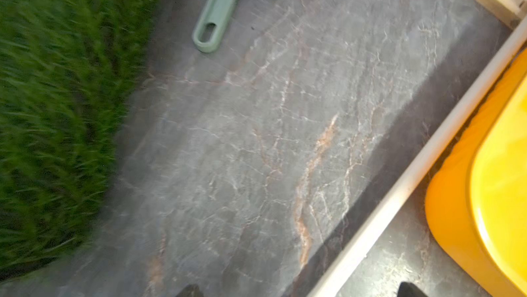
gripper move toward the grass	left: 15.5cm; up: 10.0cm; forward: 10.9cm
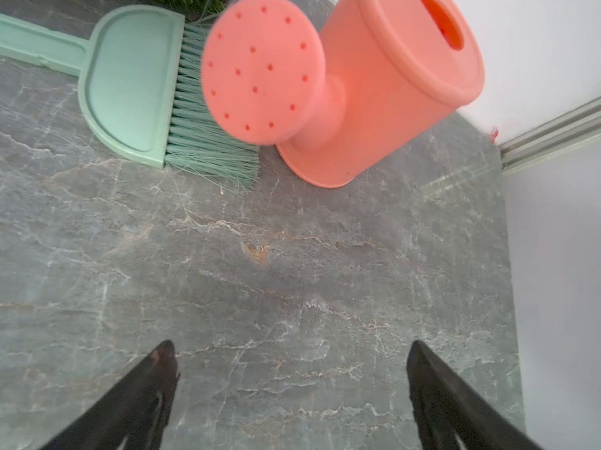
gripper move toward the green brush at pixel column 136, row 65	left: 10.6cm; up: 8.8cm; forward: 13.7cm
